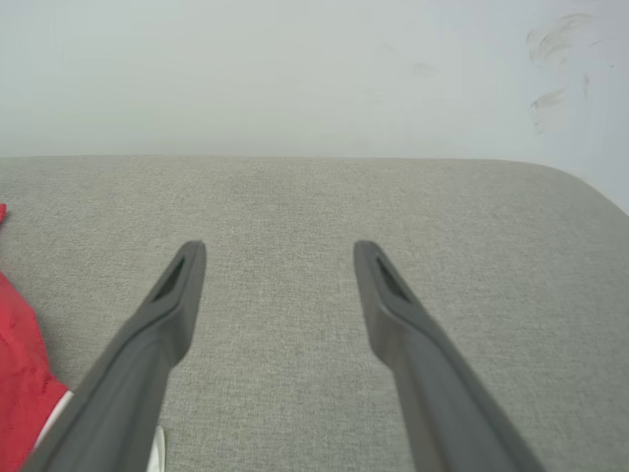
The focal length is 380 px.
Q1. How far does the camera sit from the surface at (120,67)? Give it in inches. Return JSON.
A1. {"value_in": 22.1}

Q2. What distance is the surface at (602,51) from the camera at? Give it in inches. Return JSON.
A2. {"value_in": 22.3}

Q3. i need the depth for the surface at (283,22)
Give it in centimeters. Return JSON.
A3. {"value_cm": 53.3}

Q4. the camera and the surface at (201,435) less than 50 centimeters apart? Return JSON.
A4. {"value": true}

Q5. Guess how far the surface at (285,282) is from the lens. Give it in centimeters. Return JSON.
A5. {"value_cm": 28.7}

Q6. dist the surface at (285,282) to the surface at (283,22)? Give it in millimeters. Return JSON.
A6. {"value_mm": 426}

